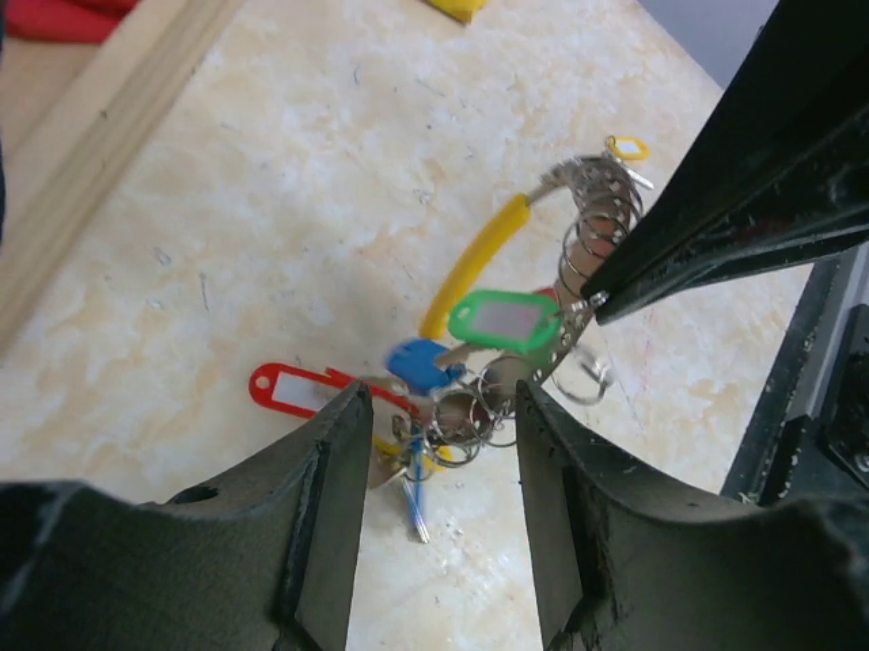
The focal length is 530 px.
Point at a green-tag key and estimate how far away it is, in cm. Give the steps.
Pixel: (520, 322)
Opposite edges: (450, 315), (558, 326)
Span in the image = √((558 − 450)² + (326 − 315)²) = 109 px
Real span ≈ 3.9 cm
Distance = focal length × real span / span in the image = 530 × 3.9 / 109 = 19.0 cm
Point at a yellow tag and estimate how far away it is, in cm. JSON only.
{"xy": [626, 148], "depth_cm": 44.9}
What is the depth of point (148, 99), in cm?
24.8
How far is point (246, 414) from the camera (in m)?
0.234
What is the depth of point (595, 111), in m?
0.458
